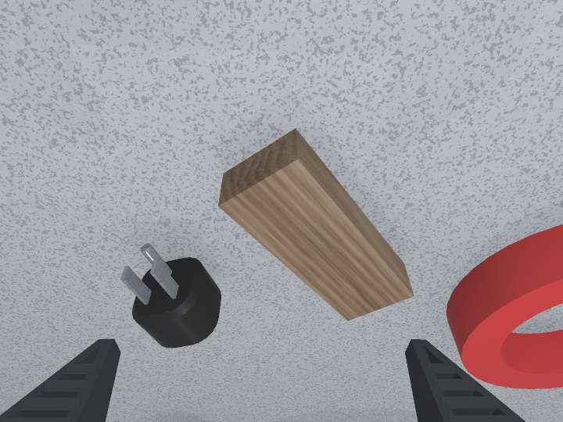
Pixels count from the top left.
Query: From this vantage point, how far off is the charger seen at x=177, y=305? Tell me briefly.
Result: The charger seen at x=177, y=305 is at a depth of 6.2 inches.
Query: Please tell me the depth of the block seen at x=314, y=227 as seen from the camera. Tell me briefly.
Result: In this image, the depth of the block seen at x=314, y=227 is roughly 5.6 inches.
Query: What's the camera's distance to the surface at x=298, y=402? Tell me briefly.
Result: The camera is separated from the surface at x=298, y=402 by 11.5 inches.
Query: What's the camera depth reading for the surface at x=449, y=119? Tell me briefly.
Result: From the lens, the surface at x=449, y=119 is about 5.2 inches away.
